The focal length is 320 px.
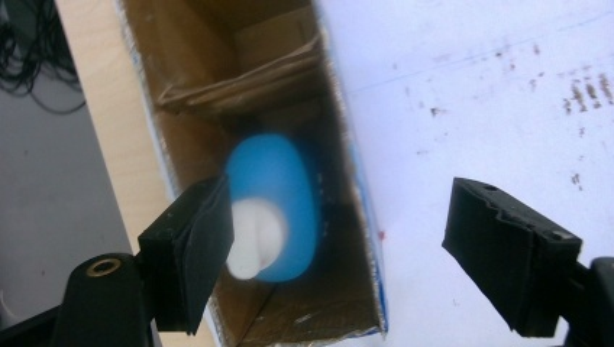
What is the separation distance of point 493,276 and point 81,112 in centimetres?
134.9

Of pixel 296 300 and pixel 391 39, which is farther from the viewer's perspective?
pixel 391 39

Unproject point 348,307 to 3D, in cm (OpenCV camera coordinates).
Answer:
(2.7, 8.7, 20.4)

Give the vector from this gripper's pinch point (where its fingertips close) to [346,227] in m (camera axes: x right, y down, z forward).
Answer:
(0.030, 0.047, 0.203)

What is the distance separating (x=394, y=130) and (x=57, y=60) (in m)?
1.248

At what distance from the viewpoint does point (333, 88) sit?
15.3cm

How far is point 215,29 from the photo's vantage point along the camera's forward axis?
278mm

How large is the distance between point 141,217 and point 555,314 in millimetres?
418

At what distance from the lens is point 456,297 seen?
321mm

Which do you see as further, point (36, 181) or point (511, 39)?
point (36, 181)

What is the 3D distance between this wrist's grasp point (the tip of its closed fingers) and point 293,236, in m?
0.055

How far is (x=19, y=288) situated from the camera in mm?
1240

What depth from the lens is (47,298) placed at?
1.223 m

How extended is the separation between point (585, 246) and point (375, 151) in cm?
21.7

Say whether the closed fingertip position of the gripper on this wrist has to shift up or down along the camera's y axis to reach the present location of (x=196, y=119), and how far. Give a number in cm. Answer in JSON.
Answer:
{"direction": "up", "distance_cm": 4.4}

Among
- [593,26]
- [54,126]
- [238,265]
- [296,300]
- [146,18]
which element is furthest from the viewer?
[54,126]

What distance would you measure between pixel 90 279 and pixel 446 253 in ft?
1.057

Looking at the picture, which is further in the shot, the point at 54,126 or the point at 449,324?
the point at 54,126

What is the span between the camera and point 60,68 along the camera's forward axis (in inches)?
42.91

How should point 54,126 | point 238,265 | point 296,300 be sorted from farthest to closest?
point 54,126, point 296,300, point 238,265

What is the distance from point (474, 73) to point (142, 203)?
39.7 cm

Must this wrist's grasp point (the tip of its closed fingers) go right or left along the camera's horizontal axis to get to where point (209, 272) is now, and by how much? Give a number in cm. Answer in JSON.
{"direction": "left", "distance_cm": 3.5}

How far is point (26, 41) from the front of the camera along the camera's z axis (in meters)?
1.074

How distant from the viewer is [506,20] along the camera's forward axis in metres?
0.286

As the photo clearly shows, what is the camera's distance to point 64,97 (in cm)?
110.6

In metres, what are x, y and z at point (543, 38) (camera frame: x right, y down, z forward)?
(0.214, -0.123, 0.282)

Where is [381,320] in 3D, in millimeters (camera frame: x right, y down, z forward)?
(38, 76, 161)
